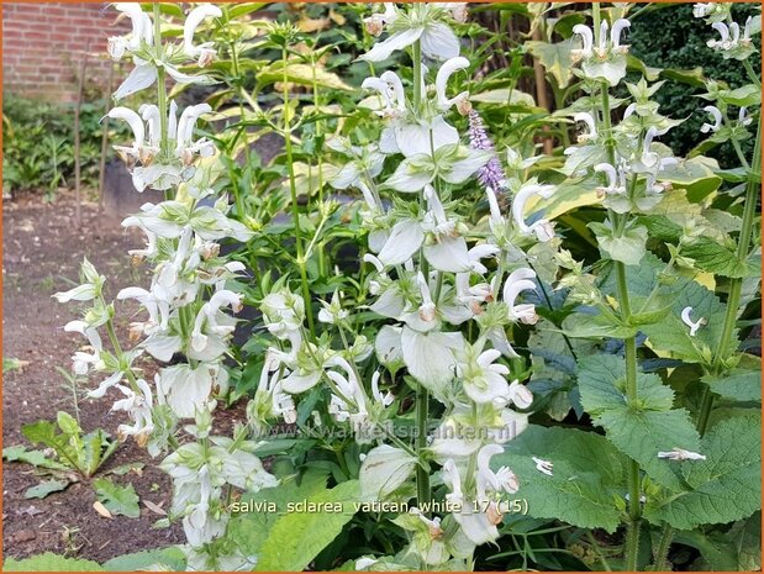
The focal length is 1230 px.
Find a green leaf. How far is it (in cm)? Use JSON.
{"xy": [637, 417], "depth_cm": 118.5}
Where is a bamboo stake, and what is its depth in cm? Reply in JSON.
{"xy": [77, 135], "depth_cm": 344.3}
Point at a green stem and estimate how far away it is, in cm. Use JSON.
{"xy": [628, 354], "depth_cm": 120.5}
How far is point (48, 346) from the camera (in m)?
2.112
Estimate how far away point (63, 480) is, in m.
1.590
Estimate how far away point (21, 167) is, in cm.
407.6
